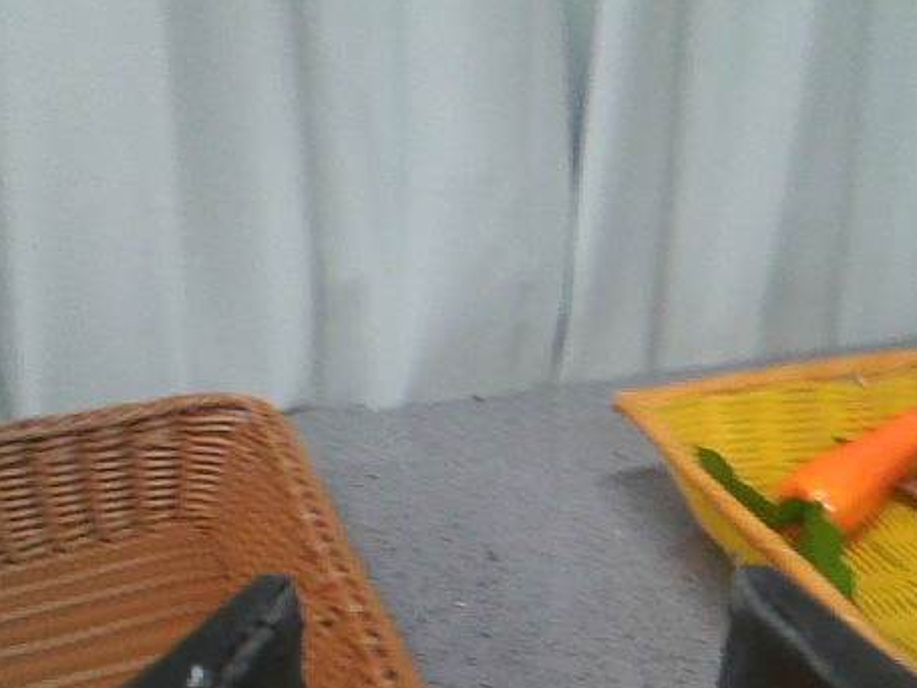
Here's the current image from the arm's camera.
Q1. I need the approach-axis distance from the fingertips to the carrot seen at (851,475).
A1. 35.3 cm

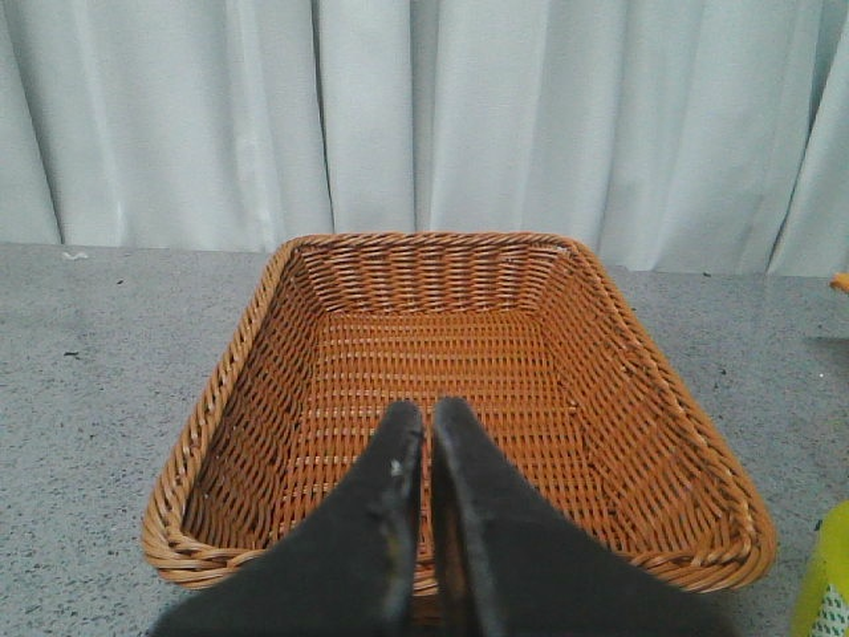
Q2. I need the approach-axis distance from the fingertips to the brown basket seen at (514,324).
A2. 36.6 cm

